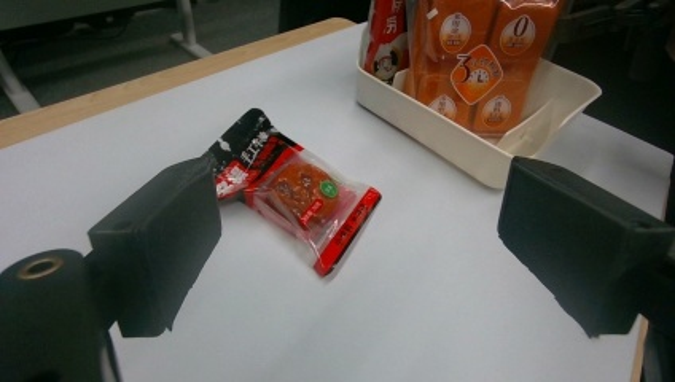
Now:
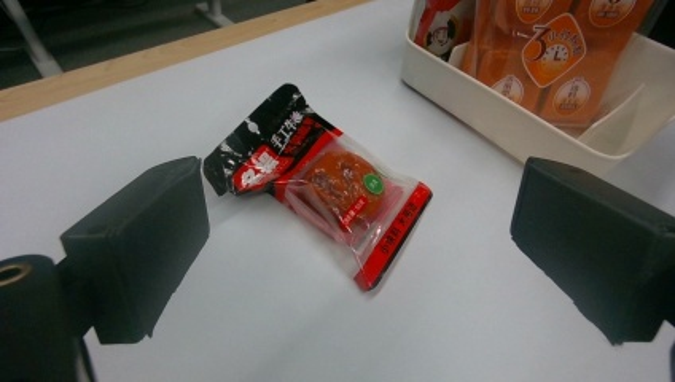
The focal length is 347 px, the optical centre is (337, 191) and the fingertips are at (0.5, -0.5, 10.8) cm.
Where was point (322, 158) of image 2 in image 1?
[285, 169]
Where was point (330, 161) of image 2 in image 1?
[291, 172]
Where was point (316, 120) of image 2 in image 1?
[279, 138]
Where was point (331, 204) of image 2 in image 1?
[292, 206]
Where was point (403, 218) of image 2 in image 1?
[355, 217]
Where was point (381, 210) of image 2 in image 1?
[335, 211]
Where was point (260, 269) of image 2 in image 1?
[233, 263]
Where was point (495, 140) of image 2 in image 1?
[436, 150]
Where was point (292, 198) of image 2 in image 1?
[259, 203]
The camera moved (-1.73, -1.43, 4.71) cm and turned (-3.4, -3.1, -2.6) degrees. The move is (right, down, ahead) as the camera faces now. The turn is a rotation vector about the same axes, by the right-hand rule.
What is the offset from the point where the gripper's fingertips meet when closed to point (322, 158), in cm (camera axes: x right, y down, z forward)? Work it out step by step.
Same point in image 1: (285, 169)
Lens distortion: small
Without the rotation = (285, 169) rotated by (3.4, 3.1, 2.6) degrees = (305, 147)
Parallax in x = 305 - 322 = -17 px
Pixels from centre = 305 - 337 = -32 px
Depth = (focal length * move right - pixels from centre * move ahead) / parallax = (347 * (-1.73) - (-32) * 4.71) / (-17) = (-600.31 - (-150.72)) / (-17) = -449.59 / (-17) = 26.4 cm
Right of the camera = (x - centre x) * depth / focal length = (322 - 337) * 26.4 / 347 = -1.1 cm
Down from the camera = (y - centre y) * depth / focal length = (158 - 191) * 26.4 / 347 = -2.5 cm
Offset = (right, down, depth) - fingertips = (-1.1, -2.5, 26.4) - (0.5, -0.5, 10.8) = (-1.6, -2.0, 15.6) cm
Is that point where the fingertips would close? no
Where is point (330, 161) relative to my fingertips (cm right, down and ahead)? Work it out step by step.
Same point in image 1: (291, 172)
Lens distortion: small
Without the rotation = (291, 172) rotated by (3.4, 3.1, 2.6) degrees = (311, 150)
Parallax in x = 311 - 330 = -19 px
Pixels from centre = 311 - 337 = -26 px
Depth = (focal length * move right - pixels from centre * move ahead) / parallax = (347 * (-1.73) - (-26) * 4.71) / (-19) = (-600.31 - (-122.46)) / (-19) = -477.85 / (-19) = 25.2 cm
Right of the camera = (x - centre x) * depth / focal length = (330 - 337) * 25.2 / 347 = -0.5 cm
Down from the camera = (y - centre y) * depth / focal length = (161 - 191) * 25.2 / 347 = -2.2 cm
Offset = (right, down, depth) - fingertips = (-0.5, -2.2, 25.2) - (0.5, -0.5, 10.8) = (-1.0, -1.7, 14.4) cm
Is that point where the fingertips would close? no
